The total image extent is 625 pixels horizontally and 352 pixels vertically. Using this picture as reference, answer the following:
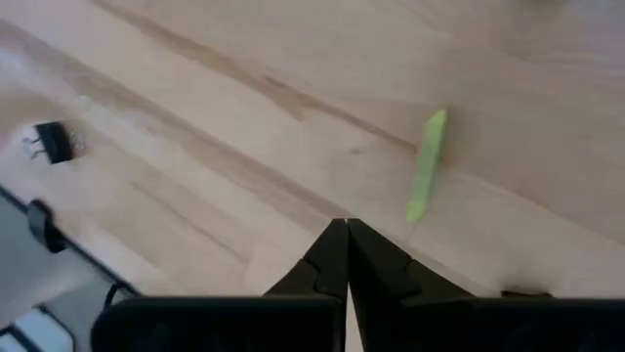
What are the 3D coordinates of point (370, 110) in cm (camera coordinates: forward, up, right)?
(14.3, 3.0, 2.6)

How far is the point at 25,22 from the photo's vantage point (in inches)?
9.27

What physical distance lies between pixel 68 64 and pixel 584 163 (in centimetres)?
31.2

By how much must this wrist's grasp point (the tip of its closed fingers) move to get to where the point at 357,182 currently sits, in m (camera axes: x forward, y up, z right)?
(0.049, 0.016, 0.011)

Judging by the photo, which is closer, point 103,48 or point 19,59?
point 103,48

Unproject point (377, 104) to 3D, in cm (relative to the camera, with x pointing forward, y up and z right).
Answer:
(14.1, 3.3, 2.8)

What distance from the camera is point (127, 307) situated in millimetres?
34

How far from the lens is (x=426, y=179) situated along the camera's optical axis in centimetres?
14.2

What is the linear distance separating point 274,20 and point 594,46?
4.88 inches

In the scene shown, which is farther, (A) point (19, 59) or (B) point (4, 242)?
(B) point (4, 242)

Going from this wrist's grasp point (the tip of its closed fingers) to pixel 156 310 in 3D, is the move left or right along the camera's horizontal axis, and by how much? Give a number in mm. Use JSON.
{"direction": "left", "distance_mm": 27}

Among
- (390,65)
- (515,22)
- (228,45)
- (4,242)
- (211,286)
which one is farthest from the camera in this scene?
(4,242)

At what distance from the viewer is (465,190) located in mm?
136

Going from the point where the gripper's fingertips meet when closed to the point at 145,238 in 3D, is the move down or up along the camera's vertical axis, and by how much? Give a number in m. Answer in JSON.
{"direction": "down", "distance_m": 0.032}

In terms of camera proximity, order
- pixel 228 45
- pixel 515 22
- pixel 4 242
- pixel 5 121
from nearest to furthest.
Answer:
pixel 515 22 < pixel 228 45 < pixel 5 121 < pixel 4 242

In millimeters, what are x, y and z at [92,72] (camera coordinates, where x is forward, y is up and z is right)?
(222, 74, -157)

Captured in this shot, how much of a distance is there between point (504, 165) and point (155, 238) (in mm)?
247

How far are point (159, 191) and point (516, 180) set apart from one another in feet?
0.729

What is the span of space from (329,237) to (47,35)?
274mm

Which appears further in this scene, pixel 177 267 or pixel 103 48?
pixel 177 267

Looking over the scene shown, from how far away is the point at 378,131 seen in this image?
145mm

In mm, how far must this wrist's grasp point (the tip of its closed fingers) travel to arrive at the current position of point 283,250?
96

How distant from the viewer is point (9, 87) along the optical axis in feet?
0.907

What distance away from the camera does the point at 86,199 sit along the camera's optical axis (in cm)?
28.2

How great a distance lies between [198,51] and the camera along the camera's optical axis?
175 mm

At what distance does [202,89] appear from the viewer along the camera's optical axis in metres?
0.182

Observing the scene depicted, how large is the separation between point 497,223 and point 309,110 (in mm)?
100
